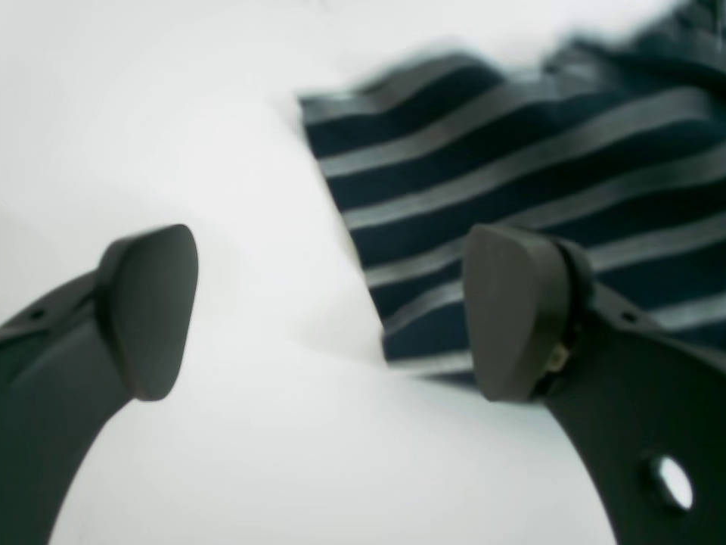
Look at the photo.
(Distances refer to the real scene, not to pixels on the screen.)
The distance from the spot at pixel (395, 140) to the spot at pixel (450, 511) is 6 inches.
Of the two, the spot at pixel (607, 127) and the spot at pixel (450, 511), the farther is the spot at pixel (607, 127).
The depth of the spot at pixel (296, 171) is 7 inches.
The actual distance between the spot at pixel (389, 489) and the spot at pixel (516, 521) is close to 2 inches.
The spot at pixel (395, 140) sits 8 inches from the camera.
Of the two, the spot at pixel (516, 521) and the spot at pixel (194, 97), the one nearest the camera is the spot at pixel (516, 521).
